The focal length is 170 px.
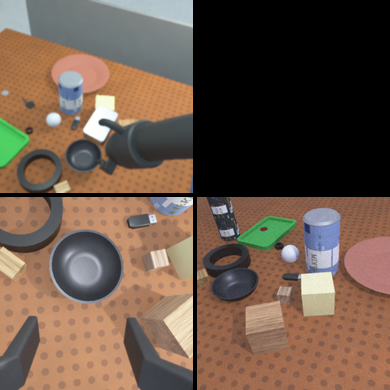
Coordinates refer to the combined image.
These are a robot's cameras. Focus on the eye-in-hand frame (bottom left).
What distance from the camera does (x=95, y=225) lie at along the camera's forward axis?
24.4cm

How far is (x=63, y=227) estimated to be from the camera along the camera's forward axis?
23.2 cm

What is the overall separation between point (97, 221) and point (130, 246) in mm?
60

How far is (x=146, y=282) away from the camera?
25.6 cm

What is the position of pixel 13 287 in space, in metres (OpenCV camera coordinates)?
(-0.107, -0.008, 0.209)

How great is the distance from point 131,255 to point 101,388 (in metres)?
0.188

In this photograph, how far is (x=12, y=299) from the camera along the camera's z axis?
20.7 centimetres

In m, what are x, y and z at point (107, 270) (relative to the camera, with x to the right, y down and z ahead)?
(0.015, -0.031, 0.234)

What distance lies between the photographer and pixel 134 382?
0.781 feet

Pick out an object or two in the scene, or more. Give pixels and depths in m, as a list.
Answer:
- block (8,264): 0.190 m
- cube (180,324): 0.202 m
- bowl (86,266): 0.231 m
- USB stick (141,221): 0.254 m

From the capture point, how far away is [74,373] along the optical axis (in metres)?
0.219

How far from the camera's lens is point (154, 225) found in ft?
0.880

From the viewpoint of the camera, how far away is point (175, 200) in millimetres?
239

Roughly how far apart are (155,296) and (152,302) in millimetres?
11

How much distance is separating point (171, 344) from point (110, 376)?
0.089 metres
